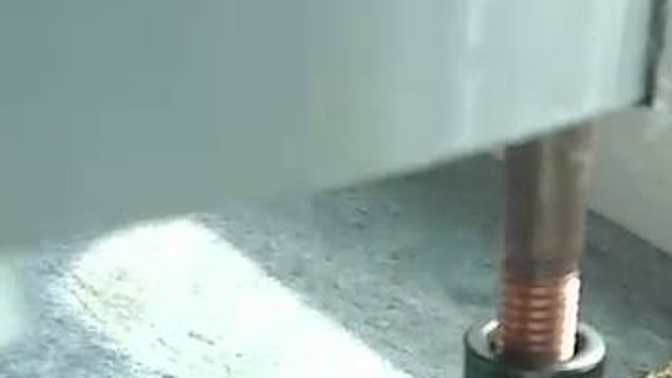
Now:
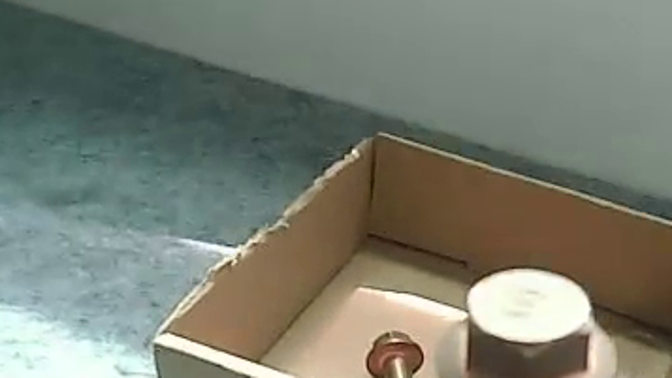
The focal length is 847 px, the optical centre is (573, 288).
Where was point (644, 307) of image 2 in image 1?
out of view
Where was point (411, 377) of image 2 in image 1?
out of view
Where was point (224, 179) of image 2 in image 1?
[594, 314]
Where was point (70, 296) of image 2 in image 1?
out of view
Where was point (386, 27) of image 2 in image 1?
out of view
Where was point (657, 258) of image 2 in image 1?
out of view
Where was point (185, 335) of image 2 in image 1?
out of view
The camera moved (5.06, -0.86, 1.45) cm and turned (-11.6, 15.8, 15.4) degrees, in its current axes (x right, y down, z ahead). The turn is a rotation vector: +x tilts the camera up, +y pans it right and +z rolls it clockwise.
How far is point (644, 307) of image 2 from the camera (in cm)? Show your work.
Match in image 1: out of view, so can't triangulate
Depth ≈ 37.5 cm
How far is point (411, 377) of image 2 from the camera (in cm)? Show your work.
Match in image 1: out of view, so can't triangulate
Depth ≈ 30.8 cm
